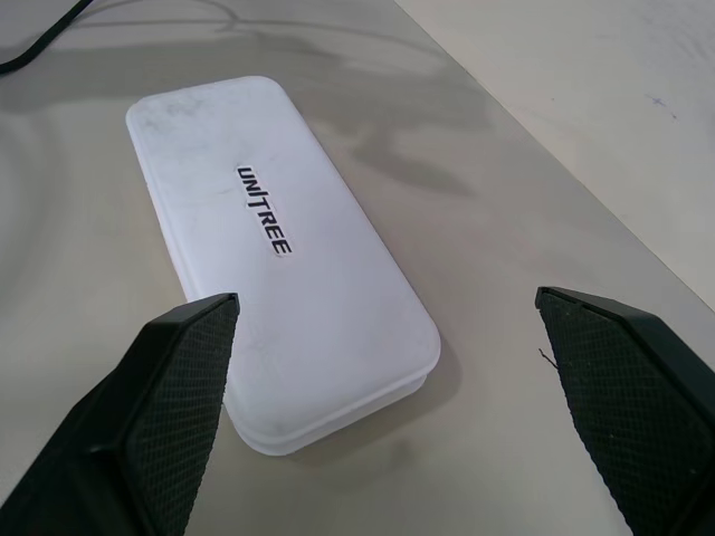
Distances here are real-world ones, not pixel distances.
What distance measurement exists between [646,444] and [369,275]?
0.409 ft

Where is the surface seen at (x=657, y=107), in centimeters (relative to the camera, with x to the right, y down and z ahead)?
(19.3, -10.2, 27.6)

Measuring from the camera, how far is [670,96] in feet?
0.89

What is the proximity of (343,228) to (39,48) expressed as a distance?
0.773 feet

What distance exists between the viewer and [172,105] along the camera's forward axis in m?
0.22

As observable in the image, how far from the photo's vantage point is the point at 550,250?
23.9 centimetres

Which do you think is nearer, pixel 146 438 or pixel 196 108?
pixel 146 438

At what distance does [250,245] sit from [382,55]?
0.22m

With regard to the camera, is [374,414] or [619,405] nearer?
[619,405]

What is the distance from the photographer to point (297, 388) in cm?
15.0

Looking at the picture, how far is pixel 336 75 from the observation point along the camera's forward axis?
30.5cm

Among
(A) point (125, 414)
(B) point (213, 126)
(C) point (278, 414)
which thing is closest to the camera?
(A) point (125, 414)

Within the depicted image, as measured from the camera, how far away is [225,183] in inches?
7.72

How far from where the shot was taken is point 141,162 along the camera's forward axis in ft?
0.65

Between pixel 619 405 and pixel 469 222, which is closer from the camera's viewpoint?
pixel 619 405

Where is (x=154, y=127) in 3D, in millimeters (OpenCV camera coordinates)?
(-95, -68, 210)

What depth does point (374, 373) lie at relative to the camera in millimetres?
159

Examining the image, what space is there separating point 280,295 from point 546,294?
0.326ft

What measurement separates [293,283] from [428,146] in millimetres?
147

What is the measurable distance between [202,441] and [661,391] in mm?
74

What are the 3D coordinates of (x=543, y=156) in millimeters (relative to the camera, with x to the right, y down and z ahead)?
(126, -74, 290)

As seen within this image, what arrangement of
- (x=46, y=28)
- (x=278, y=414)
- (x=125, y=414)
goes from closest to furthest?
(x=125, y=414)
(x=278, y=414)
(x=46, y=28)

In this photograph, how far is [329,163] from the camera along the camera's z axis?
214mm
